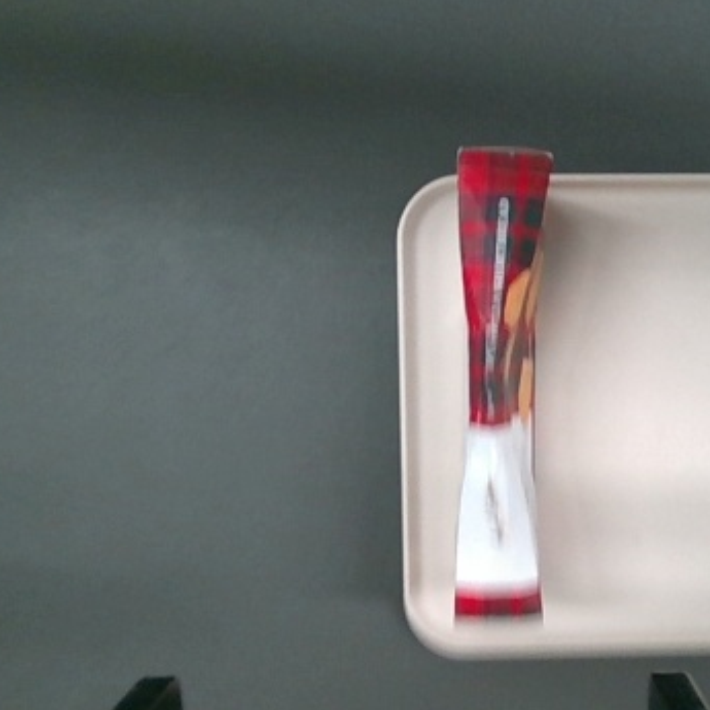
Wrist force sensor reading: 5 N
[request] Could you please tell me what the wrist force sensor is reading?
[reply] The wrist force sensor is reading 5 N.
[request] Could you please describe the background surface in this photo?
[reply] It is a plain, dark grey-green surface.
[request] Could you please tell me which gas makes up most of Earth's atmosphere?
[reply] Nitrogen.
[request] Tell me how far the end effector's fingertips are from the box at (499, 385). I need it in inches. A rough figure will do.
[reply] approx. 8 inches
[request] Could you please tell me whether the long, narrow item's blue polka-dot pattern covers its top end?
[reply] It's red and black plaid, not blue polka dots.
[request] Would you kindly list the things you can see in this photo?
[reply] A plaid-patterned packet, a pale tray and two dark gripper tips.
